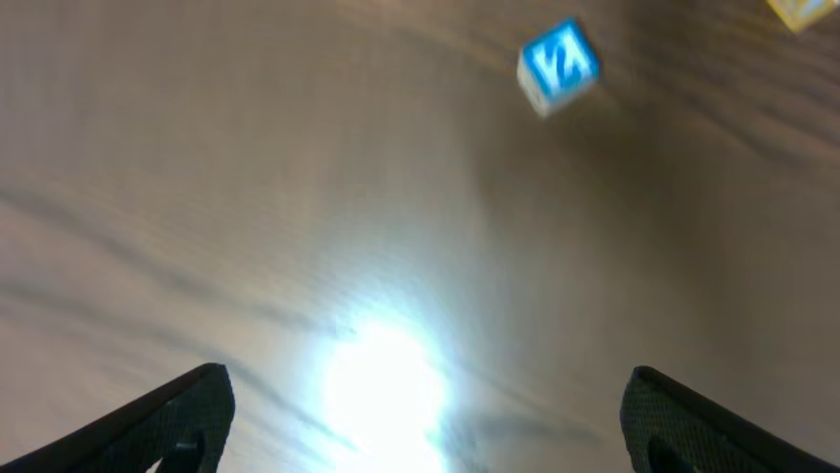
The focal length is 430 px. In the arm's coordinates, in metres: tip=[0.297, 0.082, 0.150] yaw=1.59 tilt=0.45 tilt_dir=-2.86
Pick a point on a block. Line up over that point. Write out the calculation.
Block: at (558, 70)
Going straight down, the gripper lands at: (455, 289)
Error right in the picture: about 0.051 m
Error up in the picture: about 0.115 m
Picture right, in the arm's axes = (cos(yaw), sin(yaw)) = (cos(1.59), sin(1.59)) = (-0.019, 1.000)
Picture up, in the arm's axes = (-sin(yaw), cos(yaw)) = (-1.000, -0.019)
Move = error right * picture right + error up * picture up = 0.051 * (-0.019, 1.000) + 0.115 * (-1.000, -0.019) = (-0.116, 0.049) m
Goal = tip + move = (0.297, 0.082) + (-0.116, 0.049) = (0.181, 0.131) m
Length of the move = sqrt((-0.116)^2 + 0.049^2) = 0.126 m
Already lined up (within 0.02 m)? 0.126 >= 0.02, so no
